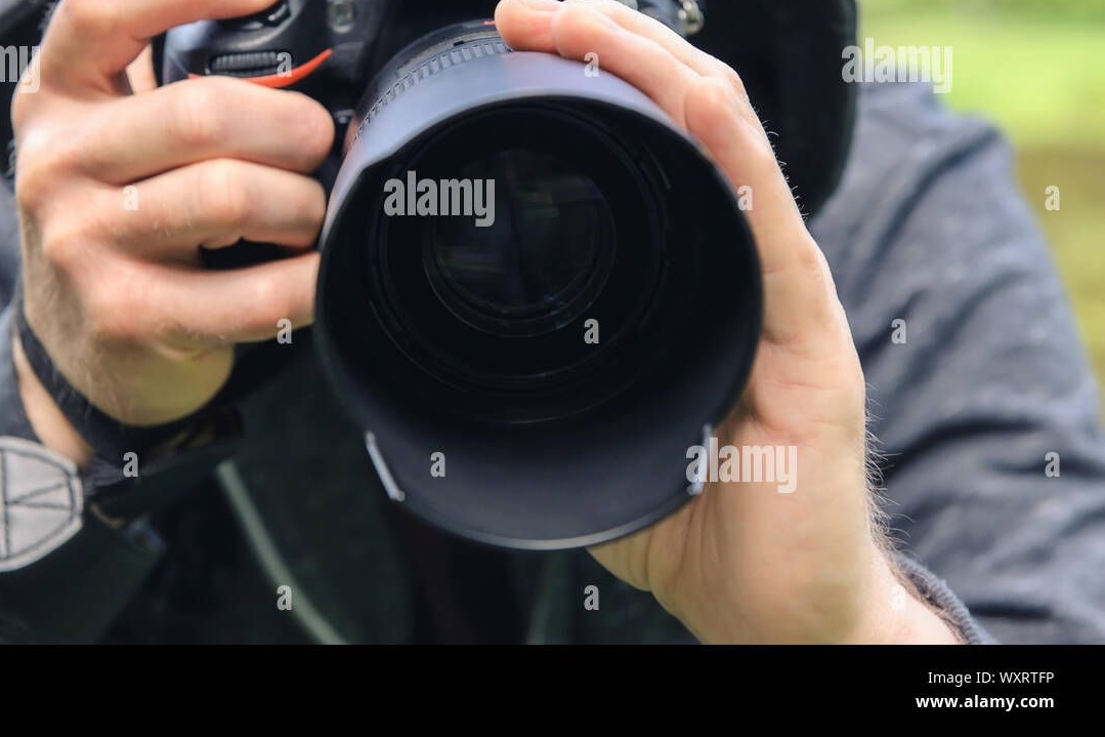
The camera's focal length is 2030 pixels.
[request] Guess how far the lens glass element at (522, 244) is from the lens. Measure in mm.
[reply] 462mm
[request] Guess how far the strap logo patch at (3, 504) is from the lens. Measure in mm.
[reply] 519mm
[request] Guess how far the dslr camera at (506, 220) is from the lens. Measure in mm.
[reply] 459mm
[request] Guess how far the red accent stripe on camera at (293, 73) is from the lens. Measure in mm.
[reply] 493mm
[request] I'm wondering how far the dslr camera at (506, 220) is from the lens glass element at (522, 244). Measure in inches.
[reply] 0.3in
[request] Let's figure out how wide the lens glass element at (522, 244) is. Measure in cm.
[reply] 4.3cm
